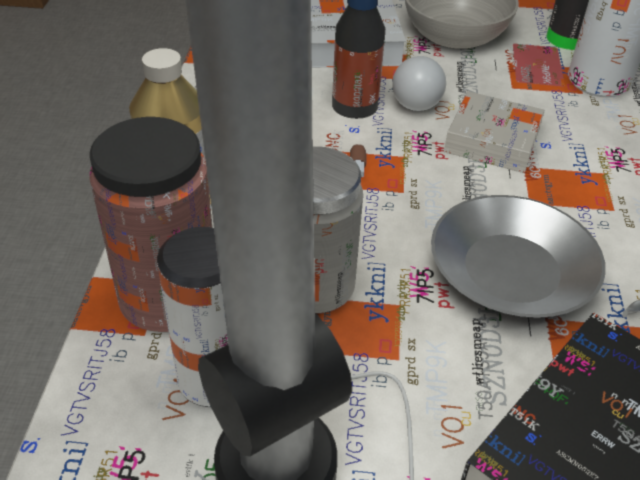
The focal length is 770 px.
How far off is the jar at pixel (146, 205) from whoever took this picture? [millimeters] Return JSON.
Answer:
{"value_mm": 501}
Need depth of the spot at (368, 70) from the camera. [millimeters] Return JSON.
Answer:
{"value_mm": 772}
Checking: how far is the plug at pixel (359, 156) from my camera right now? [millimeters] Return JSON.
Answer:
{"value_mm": 743}
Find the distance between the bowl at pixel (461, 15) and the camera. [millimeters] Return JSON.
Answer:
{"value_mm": 964}
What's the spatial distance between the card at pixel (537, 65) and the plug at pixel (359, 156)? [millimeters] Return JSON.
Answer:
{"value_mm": 293}
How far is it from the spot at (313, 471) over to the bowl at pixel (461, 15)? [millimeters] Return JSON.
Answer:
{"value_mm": 672}
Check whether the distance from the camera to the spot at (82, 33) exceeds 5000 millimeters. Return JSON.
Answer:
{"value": false}
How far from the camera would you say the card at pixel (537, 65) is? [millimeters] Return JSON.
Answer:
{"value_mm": 897}
